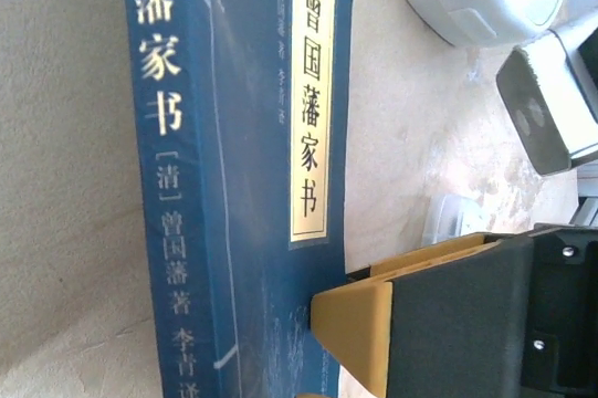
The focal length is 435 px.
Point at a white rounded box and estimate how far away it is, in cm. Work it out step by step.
Pixel: (476, 11)
Edges: (423, 21), (553, 21)
Size in the image = 553 − 423 = 130 px
Physical size ≈ 6.0 cm
Distance from the camera = focal length × physical size ÷ size in the image = 435 × 6.0 ÷ 130 = 20.1 cm
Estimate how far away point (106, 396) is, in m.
0.123
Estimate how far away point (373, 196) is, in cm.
19.7
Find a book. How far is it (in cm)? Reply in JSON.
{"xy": [223, 216], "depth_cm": 6.2}
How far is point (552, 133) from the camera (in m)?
0.113
